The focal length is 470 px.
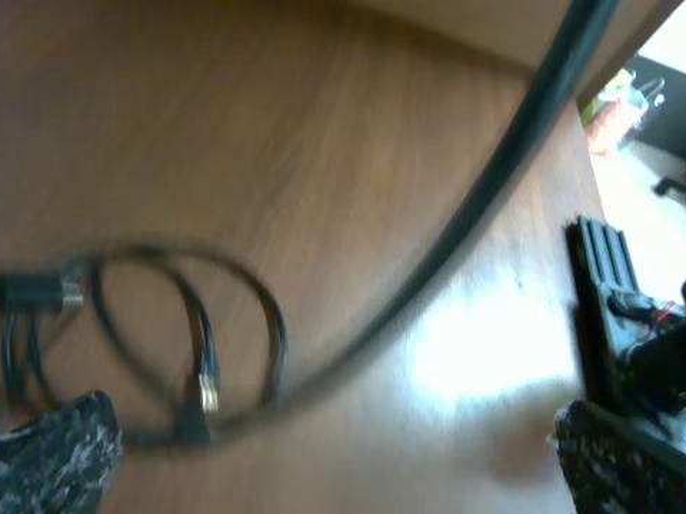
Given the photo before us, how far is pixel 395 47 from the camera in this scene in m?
0.656

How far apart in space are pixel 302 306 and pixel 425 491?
16.3cm

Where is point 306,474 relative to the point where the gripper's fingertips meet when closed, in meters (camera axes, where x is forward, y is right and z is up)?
(0.209, -0.024, -0.110)

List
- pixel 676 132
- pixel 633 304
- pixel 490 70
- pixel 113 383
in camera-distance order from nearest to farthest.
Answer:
1. pixel 113 383
2. pixel 633 304
3. pixel 490 70
4. pixel 676 132

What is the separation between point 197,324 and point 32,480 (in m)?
0.280

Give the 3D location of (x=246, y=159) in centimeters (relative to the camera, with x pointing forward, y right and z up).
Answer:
(45.1, -9.3, 9.5)

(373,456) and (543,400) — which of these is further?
(543,400)

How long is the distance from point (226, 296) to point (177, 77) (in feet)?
0.885

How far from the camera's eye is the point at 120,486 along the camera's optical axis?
27.3cm

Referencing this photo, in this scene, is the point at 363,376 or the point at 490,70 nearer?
the point at 363,376

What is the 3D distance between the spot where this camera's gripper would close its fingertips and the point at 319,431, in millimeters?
244

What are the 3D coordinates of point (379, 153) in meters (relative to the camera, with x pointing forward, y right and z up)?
(0.511, 0.040, 0.114)

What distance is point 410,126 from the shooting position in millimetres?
558

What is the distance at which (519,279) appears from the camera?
18.24 inches

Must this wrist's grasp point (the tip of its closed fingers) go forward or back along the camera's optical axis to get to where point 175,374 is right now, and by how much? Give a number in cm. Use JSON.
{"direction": "forward", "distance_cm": 22.3}

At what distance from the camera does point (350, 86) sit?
0.570 metres

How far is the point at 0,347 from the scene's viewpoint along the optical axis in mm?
297

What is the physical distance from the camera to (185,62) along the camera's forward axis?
50.9 centimetres

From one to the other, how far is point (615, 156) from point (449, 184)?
87.84 inches

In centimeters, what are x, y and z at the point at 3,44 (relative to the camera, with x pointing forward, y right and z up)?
(45.0, -33.0, 20.6)

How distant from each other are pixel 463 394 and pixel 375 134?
0.992 feet

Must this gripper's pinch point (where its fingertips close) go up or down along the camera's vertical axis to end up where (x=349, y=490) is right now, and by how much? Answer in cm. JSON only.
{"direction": "down", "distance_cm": 12.1}

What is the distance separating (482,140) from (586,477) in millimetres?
547

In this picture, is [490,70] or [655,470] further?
[490,70]

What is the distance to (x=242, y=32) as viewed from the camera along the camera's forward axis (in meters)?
0.574

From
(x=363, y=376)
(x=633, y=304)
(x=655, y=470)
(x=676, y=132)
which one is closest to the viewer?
(x=655, y=470)

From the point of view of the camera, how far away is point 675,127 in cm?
232.1
